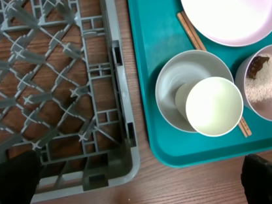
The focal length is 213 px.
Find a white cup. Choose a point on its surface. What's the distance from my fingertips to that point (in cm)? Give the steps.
Where the fingertips would meet: pixel (139, 162), depth: about 9.5 cm
White cup: pixel (213, 105), depth: about 27.1 cm
Ahead = object depth - fingertip depth = 27.1 - 9.5 = 17.6 cm
Right of the fingertips: about 9.2 cm
Down from the fingertips: about -1.0 cm
Distance = sqrt(ahead^2 + right^2 + down^2) = sqrt(17.6^2 + 9.2^2 + (-1.0)^2) = 19.9 cm
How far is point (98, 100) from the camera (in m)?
0.328
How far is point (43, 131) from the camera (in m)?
0.321
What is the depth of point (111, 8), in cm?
23.7
